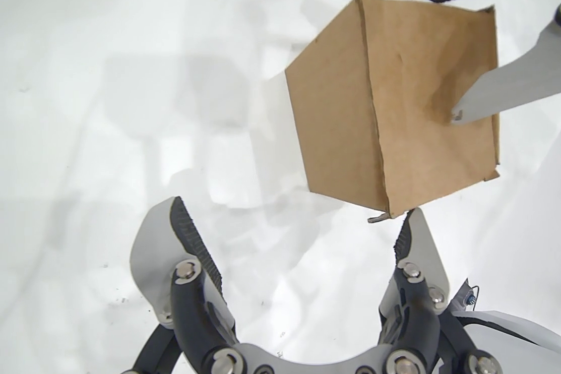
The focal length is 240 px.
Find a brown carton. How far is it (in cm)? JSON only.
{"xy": [375, 89], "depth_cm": 9.2}
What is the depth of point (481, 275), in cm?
158.8
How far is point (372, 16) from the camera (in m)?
0.085
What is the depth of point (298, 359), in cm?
19.5
